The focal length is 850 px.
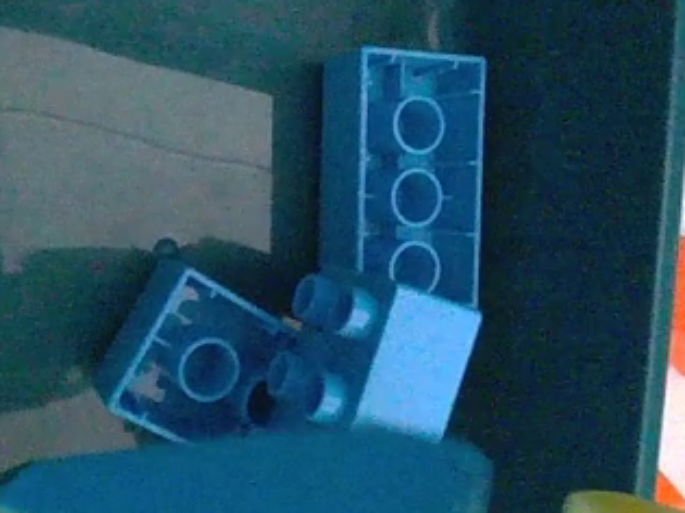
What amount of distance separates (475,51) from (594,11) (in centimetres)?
3.5

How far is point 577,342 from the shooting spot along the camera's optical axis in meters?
0.182

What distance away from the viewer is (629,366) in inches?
6.75

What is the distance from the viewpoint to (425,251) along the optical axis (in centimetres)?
19.3

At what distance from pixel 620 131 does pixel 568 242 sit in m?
0.026

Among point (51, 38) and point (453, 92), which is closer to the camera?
point (51, 38)

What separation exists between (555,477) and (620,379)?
0.091 ft

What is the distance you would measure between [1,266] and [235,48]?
0.071m

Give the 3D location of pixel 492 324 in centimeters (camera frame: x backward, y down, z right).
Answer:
(-20.4, 1.6, 3.5)

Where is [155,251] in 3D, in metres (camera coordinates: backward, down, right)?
(-0.185, -0.001, -0.042)

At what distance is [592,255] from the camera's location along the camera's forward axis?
180 millimetres

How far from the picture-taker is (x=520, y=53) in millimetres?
197

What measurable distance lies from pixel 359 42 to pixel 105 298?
0.279ft

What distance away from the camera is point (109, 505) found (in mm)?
94

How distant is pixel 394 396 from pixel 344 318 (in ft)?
0.055

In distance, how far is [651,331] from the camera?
0.168 m

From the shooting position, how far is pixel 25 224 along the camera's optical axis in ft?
0.564

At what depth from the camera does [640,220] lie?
17.0 cm

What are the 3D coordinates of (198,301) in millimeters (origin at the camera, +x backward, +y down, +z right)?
(-171, 9, -29)

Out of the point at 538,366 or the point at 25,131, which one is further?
the point at 538,366

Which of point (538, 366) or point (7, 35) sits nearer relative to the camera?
point (7, 35)
